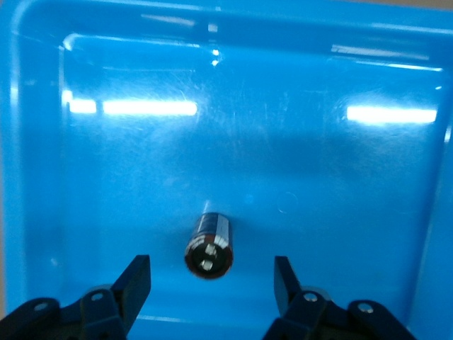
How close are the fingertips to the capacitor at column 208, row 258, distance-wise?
1.2 centimetres

